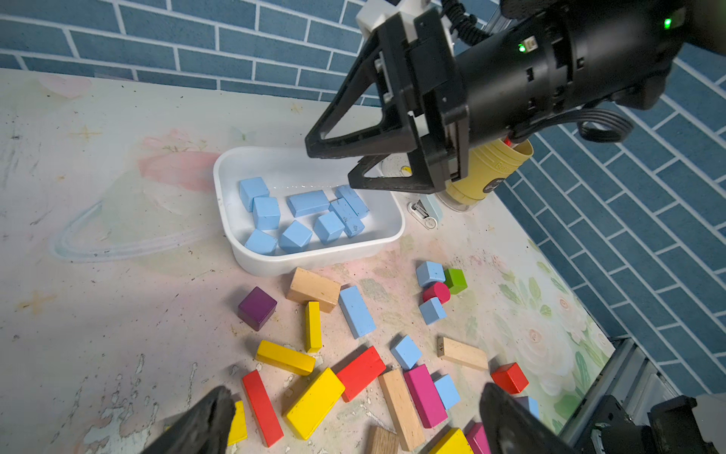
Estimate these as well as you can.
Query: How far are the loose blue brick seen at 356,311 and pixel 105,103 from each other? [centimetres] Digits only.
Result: 44.9
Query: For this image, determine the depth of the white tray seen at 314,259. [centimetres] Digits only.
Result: 31.2
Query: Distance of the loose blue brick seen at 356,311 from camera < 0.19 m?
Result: Nope
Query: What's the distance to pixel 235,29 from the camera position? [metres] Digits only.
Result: 0.428
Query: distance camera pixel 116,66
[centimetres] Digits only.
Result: 39.6
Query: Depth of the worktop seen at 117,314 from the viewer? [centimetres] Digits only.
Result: 24.7
